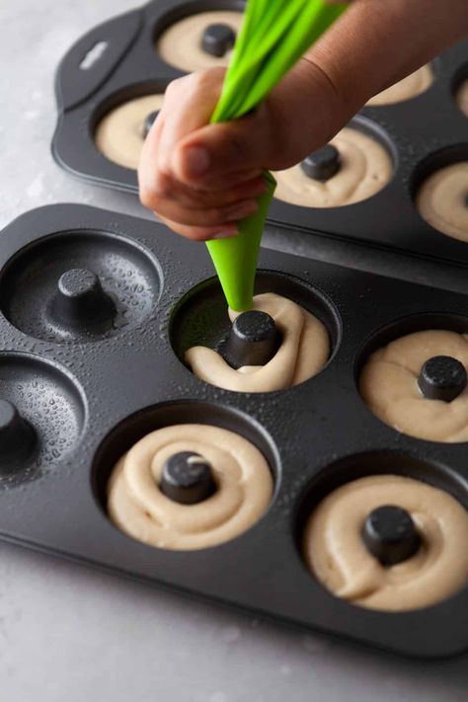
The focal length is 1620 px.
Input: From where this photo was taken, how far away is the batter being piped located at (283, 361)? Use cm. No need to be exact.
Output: 72 cm
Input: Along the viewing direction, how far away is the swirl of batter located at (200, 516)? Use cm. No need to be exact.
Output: 66 cm
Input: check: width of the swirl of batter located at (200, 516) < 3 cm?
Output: no
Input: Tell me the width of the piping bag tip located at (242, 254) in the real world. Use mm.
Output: 23 mm
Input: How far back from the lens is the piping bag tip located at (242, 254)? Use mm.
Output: 706 mm
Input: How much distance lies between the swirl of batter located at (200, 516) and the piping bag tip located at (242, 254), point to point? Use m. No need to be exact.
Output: 0.12 m
